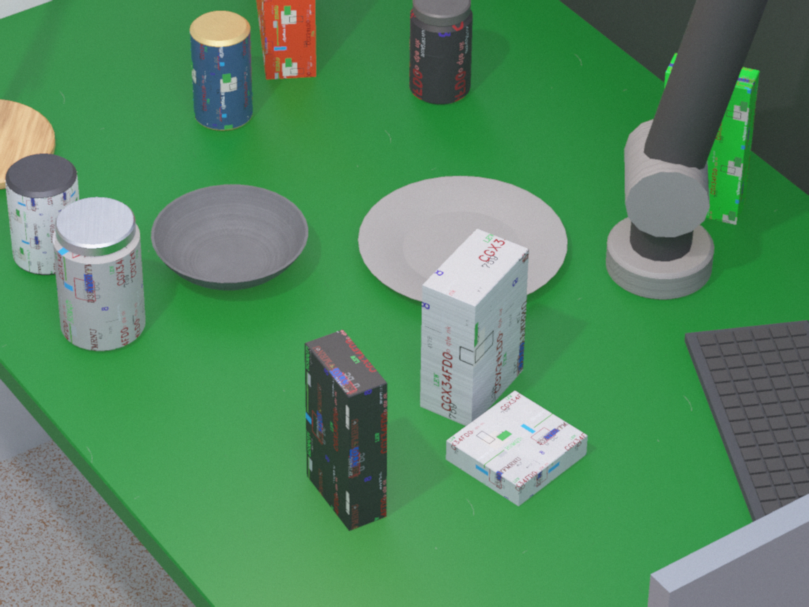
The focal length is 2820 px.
Prompt: Depth comparison between the box seen at <516, 447> and the surface at <400, 101>: which is farther?
A) the surface at <400, 101>
B) the box seen at <516, 447>
Response: A

Prompt: Judging from the image, how far is the surface at <581, 364> from the surface at <780, 344>, in metres? No need to be exact.
Response: 0.2 m.

Prompt: For this image, determine the depth of the can seen at <221, 70>.
A) 3.1 m
B) 5.5 m
Response: A

Prompt: What's the camera depth reading for the surface at <112, 248>?
A) 2.8 m
B) 8.1 m
C) 5.7 m
D) 4.0 m
Response: A

Prompt: How far into the scene is the surface at <514, 285>, counting from the camera?
A) 7.5 m
B) 4.5 m
C) 2.7 m
Response: C

Prompt: In this picture, how far from the camera is the surface at <520, 527>?
A) 7.4 m
B) 2.7 m
C) 1.6 m
D) 4.5 m
Response: B

